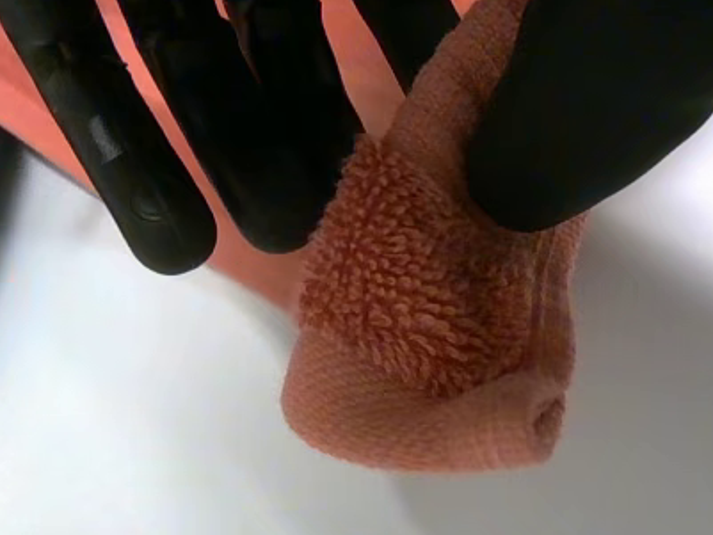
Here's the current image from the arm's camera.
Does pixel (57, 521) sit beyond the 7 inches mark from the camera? yes
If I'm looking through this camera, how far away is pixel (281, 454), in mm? around 219 millimetres
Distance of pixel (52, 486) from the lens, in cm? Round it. around 24 centimetres
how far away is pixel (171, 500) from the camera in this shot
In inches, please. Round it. around 9 inches
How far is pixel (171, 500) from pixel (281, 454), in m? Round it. around 0.04 metres
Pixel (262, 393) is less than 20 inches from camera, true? yes
